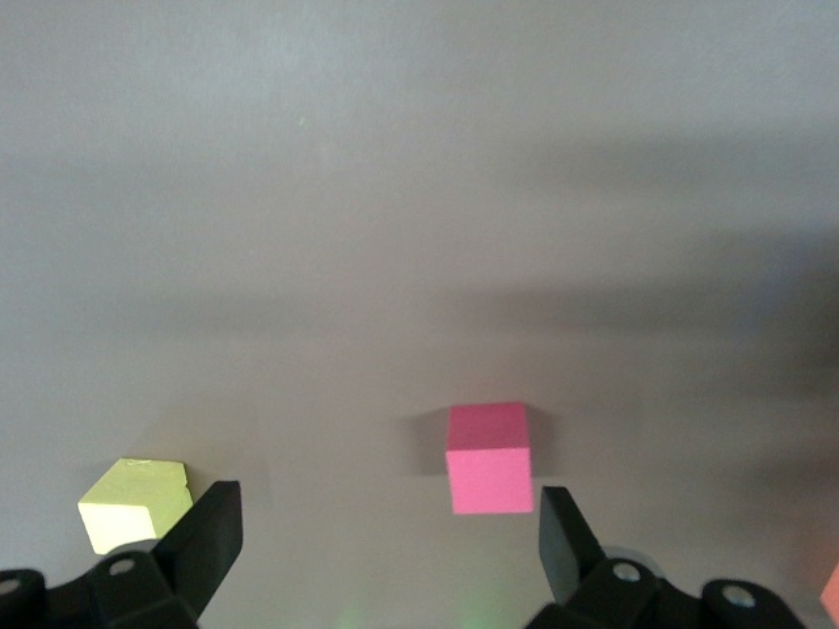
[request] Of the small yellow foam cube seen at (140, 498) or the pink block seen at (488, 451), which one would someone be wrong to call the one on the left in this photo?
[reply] the pink block
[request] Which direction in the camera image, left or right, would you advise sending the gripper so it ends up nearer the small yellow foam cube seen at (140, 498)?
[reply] left
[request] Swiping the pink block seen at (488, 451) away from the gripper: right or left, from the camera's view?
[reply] right
